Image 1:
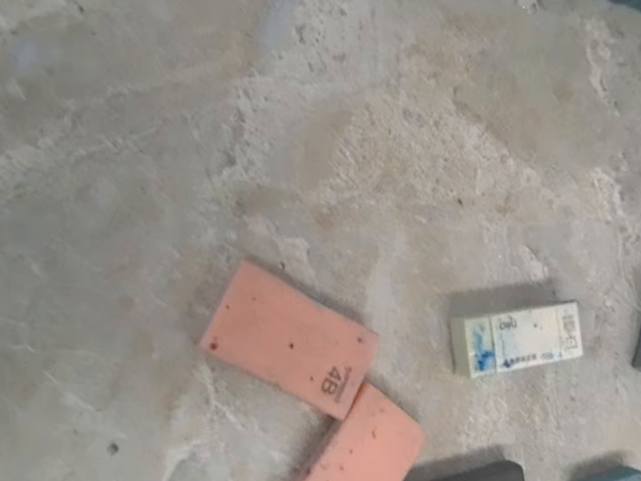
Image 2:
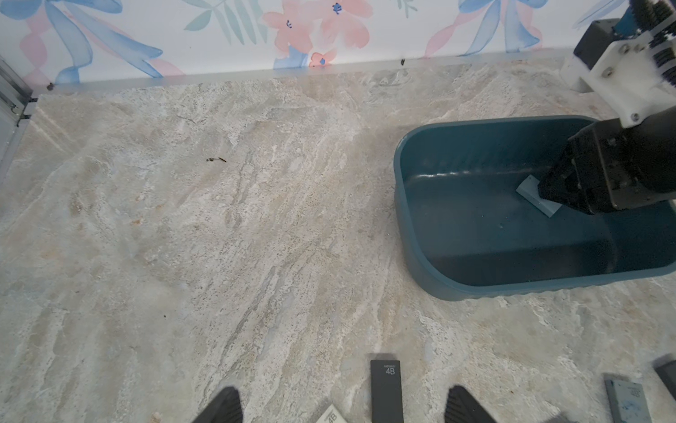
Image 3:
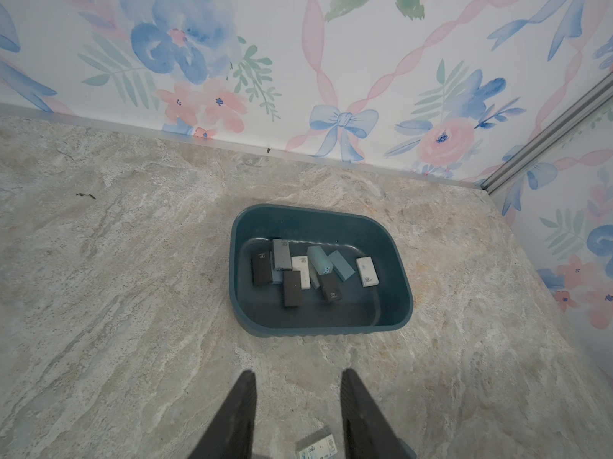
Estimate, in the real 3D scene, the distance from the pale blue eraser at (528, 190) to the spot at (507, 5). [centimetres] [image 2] About 28 cm apart.
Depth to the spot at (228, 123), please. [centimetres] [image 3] Its depth is about 48 cm.
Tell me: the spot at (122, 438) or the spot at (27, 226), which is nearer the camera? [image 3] Looks like the spot at (122, 438).
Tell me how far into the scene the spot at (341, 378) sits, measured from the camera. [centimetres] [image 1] I'd say 18 cm.
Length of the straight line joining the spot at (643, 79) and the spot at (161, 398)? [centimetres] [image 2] Straight line: 44 cm.
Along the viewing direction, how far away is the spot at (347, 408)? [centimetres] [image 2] Approximately 24 cm.
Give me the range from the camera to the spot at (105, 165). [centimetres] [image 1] 18 cm or so.
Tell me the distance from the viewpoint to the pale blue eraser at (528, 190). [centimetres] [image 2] 33 cm from the camera.
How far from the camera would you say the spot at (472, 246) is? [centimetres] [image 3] Depth: 57 cm.
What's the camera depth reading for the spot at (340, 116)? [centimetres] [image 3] Around 52 cm.
